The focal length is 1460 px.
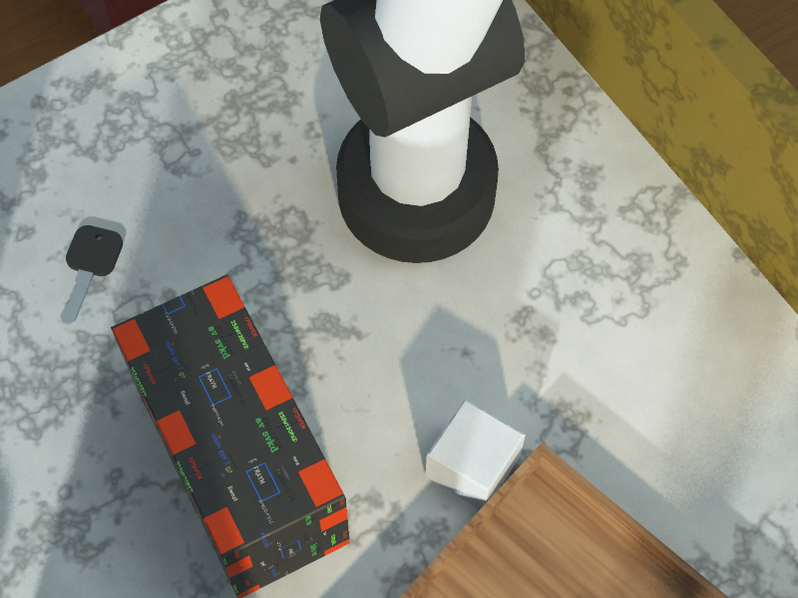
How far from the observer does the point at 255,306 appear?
2.550 feet

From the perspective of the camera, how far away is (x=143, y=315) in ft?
2.27

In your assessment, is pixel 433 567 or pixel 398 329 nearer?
pixel 433 567

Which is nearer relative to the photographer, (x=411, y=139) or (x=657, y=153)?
(x=411, y=139)

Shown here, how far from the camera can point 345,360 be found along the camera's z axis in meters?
0.76

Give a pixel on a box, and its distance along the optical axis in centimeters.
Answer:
[234, 436], 66.5 centimeters

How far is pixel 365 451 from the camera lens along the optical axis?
742mm

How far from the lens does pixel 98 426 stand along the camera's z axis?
748 millimetres

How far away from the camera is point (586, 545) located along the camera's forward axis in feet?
2.36

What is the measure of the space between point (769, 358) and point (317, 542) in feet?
0.85

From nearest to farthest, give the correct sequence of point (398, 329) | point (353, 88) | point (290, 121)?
1. point (353, 88)
2. point (398, 329)
3. point (290, 121)

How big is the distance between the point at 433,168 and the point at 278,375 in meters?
0.14

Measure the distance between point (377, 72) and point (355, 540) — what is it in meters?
0.24

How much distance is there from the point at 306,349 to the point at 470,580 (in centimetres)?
14.9

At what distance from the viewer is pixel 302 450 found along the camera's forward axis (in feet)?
2.17

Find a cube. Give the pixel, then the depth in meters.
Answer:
(474, 454), 0.705 meters

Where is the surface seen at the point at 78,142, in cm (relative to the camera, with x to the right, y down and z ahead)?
(-18.1, -8.8, 82.0)

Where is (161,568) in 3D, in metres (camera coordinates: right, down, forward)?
(-0.117, 0.133, 0.716)

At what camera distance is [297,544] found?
679 mm
